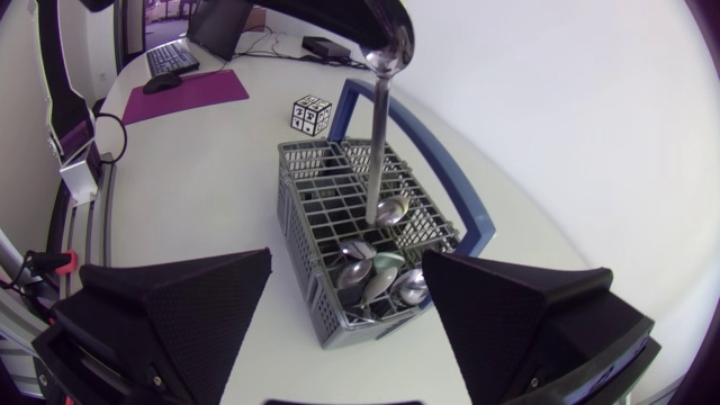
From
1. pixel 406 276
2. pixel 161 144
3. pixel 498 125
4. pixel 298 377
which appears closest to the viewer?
pixel 406 276

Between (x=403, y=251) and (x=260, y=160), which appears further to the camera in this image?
(x=260, y=160)

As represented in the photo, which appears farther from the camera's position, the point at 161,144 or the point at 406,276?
the point at 161,144

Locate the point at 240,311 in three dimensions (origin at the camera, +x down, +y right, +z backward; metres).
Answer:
(0.043, -0.038, -0.077)

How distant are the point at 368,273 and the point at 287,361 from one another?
0.154m

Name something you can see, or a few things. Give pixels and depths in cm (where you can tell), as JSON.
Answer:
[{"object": "black-and-white marker cube", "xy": [312, 113], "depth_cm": 49.5}, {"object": "long metal utensil", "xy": [378, 134]}, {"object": "grey wire basket", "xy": [306, 214]}, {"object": "dark maroon mat", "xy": [185, 92], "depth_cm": 55.5}, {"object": "blue handle", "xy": [447, 170], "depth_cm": 15.5}]

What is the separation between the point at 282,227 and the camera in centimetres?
33.3

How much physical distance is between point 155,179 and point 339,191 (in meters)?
0.329

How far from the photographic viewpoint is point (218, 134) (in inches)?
18.24

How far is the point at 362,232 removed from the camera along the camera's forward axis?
223mm

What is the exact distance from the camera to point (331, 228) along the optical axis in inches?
8.68

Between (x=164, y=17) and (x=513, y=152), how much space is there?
5530 millimetres

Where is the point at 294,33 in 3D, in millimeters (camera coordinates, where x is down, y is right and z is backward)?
(-1029, -365, -1429)

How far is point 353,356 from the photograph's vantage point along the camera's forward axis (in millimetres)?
244

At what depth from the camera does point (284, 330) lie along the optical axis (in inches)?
9.77

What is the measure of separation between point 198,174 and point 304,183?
24.2 centimetres

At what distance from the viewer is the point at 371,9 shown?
8.7 cm

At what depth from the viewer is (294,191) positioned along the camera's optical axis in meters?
0.243
